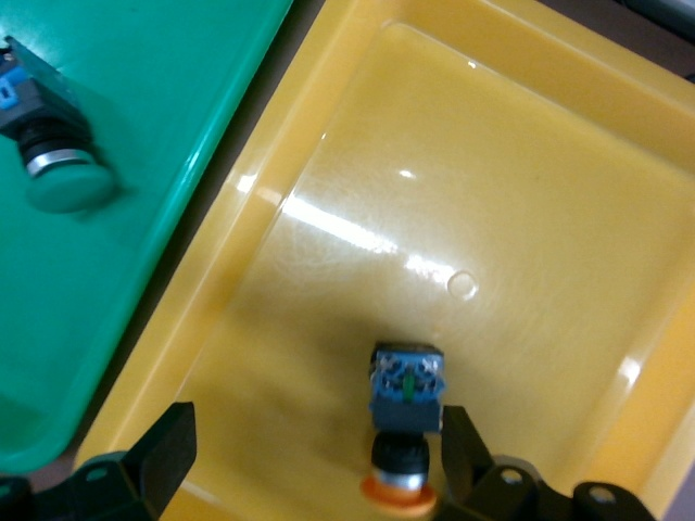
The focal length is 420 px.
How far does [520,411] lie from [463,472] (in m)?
0.129

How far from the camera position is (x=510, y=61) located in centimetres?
21.9

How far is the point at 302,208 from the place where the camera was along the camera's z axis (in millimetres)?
229

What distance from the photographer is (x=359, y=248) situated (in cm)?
23.0

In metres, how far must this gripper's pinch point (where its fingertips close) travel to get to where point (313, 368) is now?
0.067

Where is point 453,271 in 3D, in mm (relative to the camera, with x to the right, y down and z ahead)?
(56, 5, 230)

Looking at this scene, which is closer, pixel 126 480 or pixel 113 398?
pixel 126 480

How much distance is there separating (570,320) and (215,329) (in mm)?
194

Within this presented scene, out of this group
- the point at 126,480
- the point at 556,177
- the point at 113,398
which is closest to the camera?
the point at 126,480

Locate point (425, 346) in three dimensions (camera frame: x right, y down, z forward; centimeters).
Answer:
(4.0, 4.5, 22.5)

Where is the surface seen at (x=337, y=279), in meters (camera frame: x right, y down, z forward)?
(-0.007, 0.009, 0.230)

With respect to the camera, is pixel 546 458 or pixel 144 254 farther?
pixel 546 458

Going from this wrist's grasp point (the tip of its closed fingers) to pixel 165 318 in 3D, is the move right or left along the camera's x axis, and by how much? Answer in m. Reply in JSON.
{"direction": "left", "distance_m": 0.079}

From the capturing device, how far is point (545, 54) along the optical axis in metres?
0.205

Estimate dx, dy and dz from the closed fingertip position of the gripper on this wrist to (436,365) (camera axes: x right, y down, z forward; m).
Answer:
(0.053, -0.009, 0.043)

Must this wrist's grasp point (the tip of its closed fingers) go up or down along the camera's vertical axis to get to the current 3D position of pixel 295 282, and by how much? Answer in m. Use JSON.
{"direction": "up", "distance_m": 0.049}

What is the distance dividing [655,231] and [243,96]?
23.7 centimetres

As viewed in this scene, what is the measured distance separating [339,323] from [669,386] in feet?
0.570

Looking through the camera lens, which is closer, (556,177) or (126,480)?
(126,480)

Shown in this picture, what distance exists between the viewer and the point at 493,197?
0.229 metres

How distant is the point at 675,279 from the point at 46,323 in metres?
0.348

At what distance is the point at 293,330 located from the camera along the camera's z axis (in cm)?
23.0

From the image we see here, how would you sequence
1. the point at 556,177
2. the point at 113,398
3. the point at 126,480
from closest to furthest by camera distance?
the point at 126,480, the point at 113,398, the point at 556,177

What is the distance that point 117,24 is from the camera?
9.05 inches

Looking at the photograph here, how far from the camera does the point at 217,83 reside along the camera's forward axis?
23.0cm

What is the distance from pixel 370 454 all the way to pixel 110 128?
0.231 m

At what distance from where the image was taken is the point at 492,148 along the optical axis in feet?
0.752
